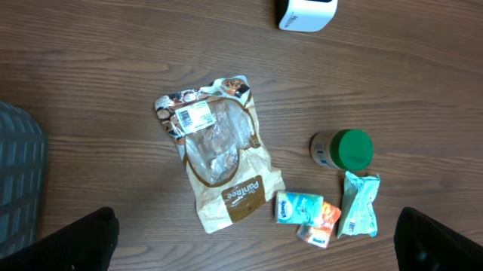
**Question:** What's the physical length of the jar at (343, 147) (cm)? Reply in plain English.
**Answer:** The physical length of the jar at (343, 147) comes to roughly 10.0 cm.

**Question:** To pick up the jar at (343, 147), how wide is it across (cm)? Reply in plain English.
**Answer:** The jar at (343, 147) measures 6.0 cm across.

